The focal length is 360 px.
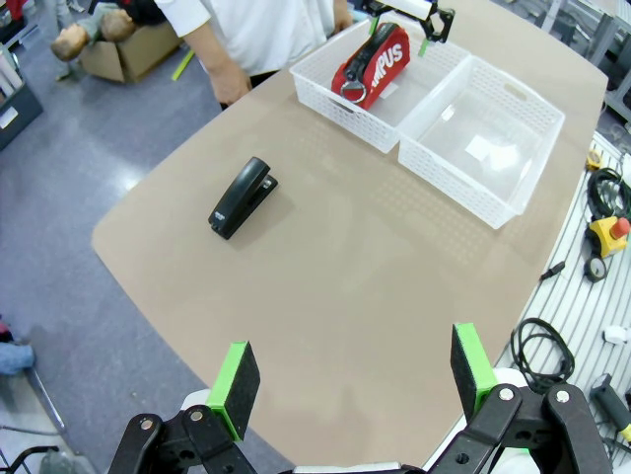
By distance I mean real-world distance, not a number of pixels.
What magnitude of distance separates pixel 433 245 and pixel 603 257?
47.6 cm

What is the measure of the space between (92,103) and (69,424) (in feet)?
6.357

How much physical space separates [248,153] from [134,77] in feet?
6.356

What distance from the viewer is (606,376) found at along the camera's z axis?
49.1cm

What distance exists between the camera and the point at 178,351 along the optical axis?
443mm

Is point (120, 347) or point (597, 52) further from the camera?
point (597, 52)

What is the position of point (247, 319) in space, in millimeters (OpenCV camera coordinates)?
(-91, 101, 461)

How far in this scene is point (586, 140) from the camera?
1.963 ft

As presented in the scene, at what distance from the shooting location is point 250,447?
3.699ft

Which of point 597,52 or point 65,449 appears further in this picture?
point 597,52

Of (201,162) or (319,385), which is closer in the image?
(319,385)

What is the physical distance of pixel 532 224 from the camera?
516mm

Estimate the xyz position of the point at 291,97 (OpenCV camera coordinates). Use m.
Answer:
(-0.047, -0.267, 0.623)

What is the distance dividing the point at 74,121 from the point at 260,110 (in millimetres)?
2028

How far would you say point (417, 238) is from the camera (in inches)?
19.94

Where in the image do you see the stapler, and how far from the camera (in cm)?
[242,196], 48.1 cm

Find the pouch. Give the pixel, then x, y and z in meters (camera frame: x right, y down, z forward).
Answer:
(374, 61), at (0.096, -0.301, 0.541)

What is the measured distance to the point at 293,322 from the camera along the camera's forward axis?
46.0cm

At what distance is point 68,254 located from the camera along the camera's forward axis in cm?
149.3
